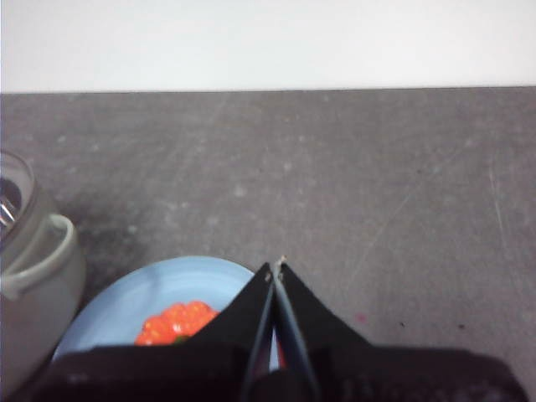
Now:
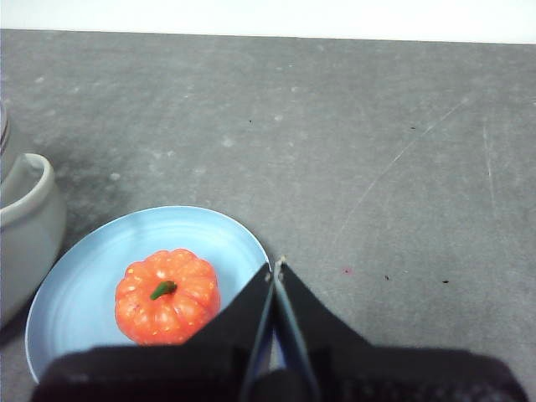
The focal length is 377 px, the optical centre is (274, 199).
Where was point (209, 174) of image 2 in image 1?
[222, 224]
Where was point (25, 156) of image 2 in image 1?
[50, 217]
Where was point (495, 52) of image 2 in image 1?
[495, 95]
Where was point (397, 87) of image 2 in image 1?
[401, 133]
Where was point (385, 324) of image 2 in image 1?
hidden
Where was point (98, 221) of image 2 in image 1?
[116, 274]
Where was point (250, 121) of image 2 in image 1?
[261, 170]
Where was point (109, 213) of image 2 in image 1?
[126, 266]
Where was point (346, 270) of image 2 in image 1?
[360, 317]
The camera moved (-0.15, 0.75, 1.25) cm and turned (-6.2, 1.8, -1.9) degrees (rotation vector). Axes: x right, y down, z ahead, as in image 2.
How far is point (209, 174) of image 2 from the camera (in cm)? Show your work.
In image 1: (222, 224)
Lens distortion: small
Without the rotation = (222, 224) rotated by (6.2, -1.8, 1.9) degrees = (210, 181)
Disparity in y = 181 - 174 = 7 px, too small to triangulate
Depth ≈ 45.1 cm
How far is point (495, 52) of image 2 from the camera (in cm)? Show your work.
In image 1: (495, 95)
Lens distortion: small
Without the rotation = (495, 95) rotated by (6.2, -1.8, 1.9) degrees = (491, 59)
Disparity in y = 59 - 52 = 7 px, too small to triangulate
Depth ≈ 66.5 cm
